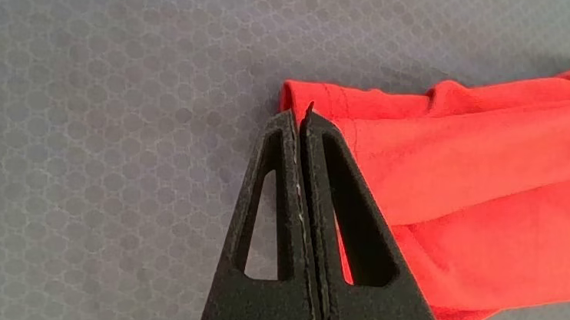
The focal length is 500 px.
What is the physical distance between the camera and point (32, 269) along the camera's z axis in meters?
0.176

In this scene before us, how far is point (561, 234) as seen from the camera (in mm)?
290

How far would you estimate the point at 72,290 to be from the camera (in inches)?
7.27

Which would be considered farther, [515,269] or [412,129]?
[515,269]

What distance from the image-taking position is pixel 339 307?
0.080 meters

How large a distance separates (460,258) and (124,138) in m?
0.171

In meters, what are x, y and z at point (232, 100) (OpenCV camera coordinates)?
(-0.022, -0.025, 0.207)

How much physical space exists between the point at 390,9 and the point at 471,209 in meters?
0.109

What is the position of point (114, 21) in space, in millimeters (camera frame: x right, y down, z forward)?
(-64, -53, 184)

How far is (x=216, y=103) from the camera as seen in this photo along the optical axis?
0.203 metres

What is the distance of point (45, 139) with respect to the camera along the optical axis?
17.3 centimetres

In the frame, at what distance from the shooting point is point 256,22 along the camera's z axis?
21.4 cm

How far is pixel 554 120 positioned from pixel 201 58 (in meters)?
0.172

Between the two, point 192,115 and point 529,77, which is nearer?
point 192,115

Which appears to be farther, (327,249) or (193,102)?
(193,102)

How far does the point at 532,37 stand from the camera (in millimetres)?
305

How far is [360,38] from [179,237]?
0.416 ft

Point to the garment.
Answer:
[530, 193]
